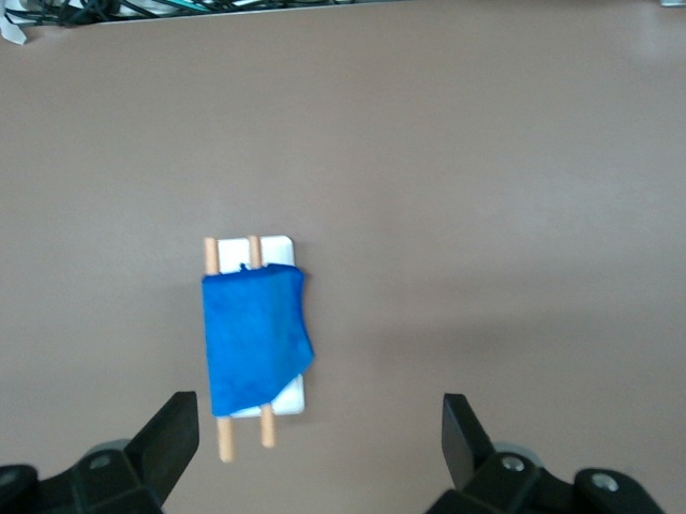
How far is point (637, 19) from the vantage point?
0.576 meters

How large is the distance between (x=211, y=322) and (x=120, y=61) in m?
0.402

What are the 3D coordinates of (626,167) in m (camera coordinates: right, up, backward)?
(0.392, 0.132, -0.576)

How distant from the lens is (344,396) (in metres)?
0.574

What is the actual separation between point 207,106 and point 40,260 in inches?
12.32

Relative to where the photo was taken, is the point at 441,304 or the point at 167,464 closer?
the point at 167,464

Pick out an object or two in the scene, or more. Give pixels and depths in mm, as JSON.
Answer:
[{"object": "rods", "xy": [225, 439], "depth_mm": 447}]

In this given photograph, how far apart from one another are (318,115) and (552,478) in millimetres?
537

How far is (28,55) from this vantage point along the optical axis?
56.5cm

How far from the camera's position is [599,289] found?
1.892ft

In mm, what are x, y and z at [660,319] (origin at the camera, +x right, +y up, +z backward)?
(442, -82, -578)

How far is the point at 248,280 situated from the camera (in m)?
0.449

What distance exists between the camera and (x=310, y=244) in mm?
572

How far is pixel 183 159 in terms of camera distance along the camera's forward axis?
568 millimetres

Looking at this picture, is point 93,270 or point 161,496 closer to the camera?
point 161,496

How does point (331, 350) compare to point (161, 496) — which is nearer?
point (161, 496)

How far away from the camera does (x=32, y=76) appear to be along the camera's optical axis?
56.5 cm

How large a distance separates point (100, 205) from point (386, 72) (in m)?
0.435
